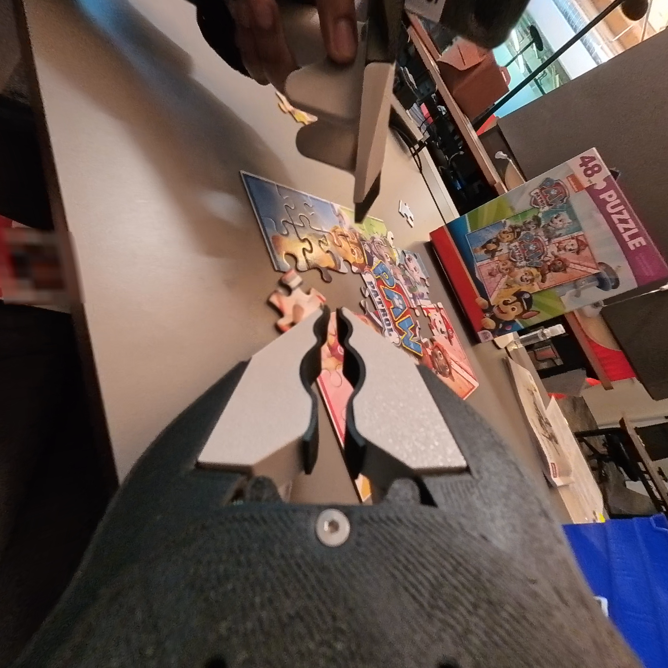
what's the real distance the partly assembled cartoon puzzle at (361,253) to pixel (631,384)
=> 5.684 m
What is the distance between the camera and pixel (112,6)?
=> 0.174 m
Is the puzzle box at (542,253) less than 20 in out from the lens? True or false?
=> True
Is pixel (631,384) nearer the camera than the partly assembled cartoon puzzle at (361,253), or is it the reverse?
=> The partly assembled cartoon puzzle at (361,253)
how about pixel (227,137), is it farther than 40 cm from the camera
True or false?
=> False
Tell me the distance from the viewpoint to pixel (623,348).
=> 0.376 m
